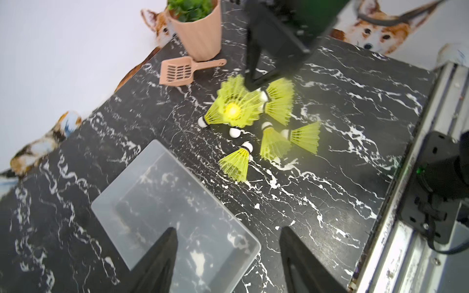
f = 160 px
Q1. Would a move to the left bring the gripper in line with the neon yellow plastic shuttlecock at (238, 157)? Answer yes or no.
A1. No.

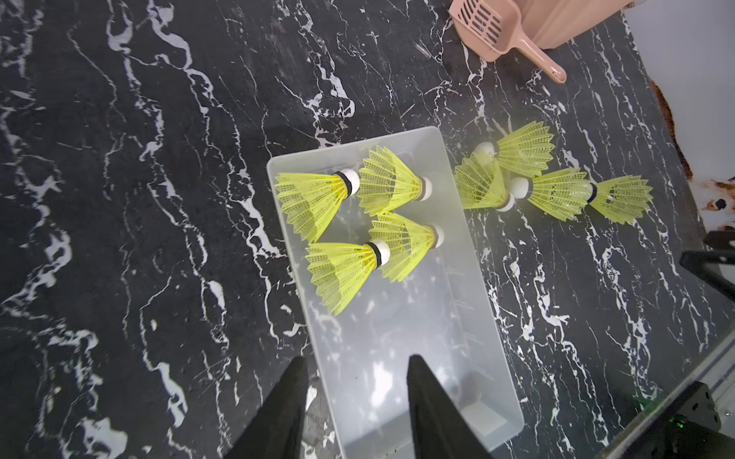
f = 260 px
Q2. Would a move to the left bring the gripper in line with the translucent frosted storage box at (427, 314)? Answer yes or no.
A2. No.

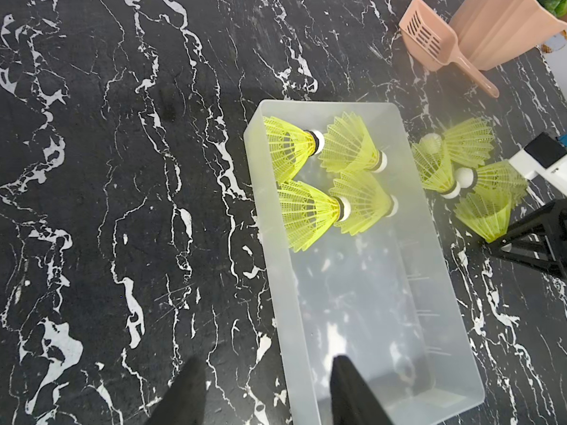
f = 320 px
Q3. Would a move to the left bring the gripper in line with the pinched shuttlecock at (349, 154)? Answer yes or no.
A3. No.

